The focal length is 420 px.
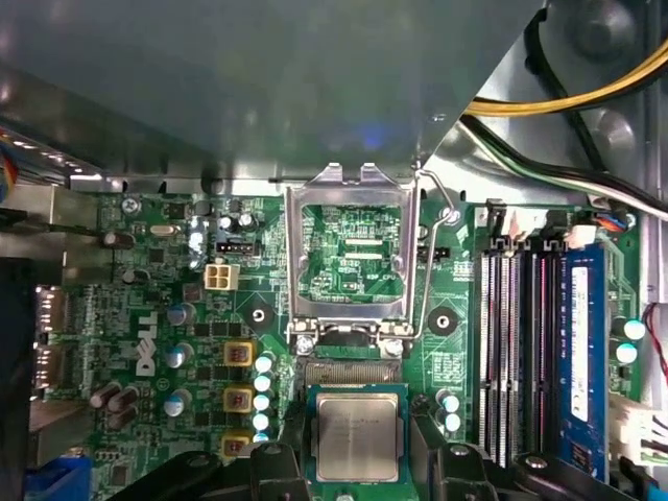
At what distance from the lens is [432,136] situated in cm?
11.7

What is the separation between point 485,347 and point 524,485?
68 millimetres

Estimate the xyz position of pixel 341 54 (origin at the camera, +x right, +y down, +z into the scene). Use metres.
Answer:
(0.002, -0.037, 0.075)

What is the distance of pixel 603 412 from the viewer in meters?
0.13

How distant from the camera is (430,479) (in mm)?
110

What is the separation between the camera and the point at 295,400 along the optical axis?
0.16 meters

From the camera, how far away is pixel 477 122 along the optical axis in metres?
0.16

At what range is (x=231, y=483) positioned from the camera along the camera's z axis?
99 millimetres

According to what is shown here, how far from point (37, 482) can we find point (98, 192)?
11.3 centimetres

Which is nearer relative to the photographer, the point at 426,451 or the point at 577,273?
the point at 426,451

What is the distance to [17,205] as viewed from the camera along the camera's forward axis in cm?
14.4

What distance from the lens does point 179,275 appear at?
0.17 metres

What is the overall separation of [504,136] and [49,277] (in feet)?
0.62

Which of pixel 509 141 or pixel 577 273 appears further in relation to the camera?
pixel 509 141

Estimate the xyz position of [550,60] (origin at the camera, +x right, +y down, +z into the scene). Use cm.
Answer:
(9.7, -8.8, 18.2)

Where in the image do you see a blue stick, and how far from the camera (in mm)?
[585, 334], 143 mm

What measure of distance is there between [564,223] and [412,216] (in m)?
0.06

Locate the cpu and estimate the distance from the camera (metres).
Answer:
(358, 435), 0.150 metres

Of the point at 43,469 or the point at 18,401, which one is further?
the point at 43,469
